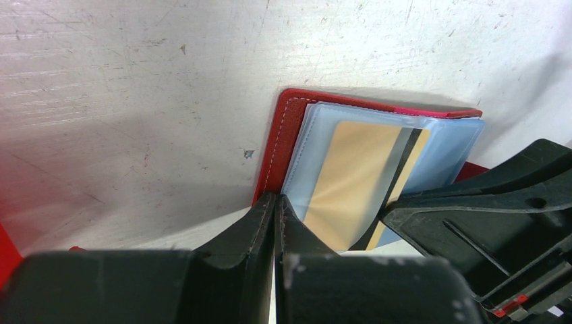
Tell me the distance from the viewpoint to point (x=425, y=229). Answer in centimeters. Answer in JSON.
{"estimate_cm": 17.3}

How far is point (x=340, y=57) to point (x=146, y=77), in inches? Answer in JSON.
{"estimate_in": 3.0}

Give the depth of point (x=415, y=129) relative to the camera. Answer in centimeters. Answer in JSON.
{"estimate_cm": 15.4}

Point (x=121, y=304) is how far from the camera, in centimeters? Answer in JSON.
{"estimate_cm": 2.9}

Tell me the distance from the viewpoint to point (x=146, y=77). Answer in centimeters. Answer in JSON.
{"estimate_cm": 9.5}

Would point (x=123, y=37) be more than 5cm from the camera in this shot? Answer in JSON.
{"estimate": true}

